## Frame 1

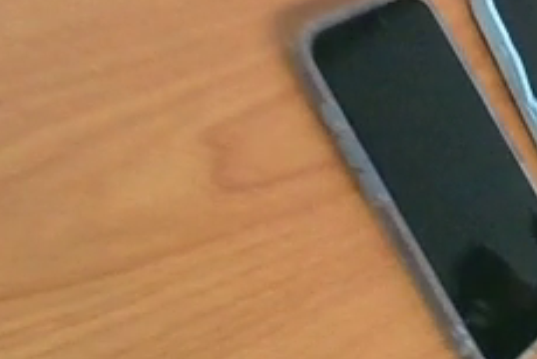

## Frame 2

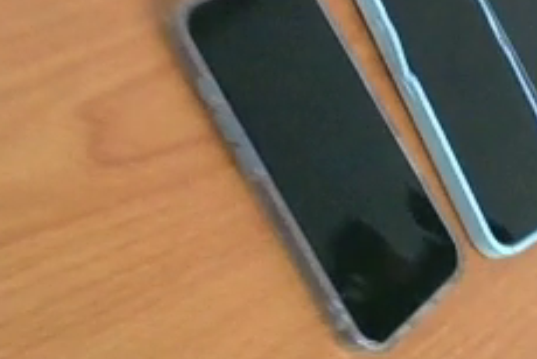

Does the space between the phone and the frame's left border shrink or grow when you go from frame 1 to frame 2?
shrink
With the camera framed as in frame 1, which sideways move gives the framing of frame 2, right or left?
right
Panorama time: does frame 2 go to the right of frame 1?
yes
